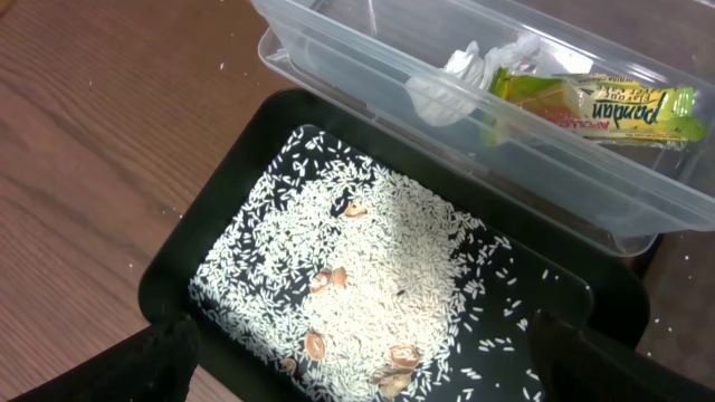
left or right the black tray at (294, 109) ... left
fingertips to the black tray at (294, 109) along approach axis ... 8 inches
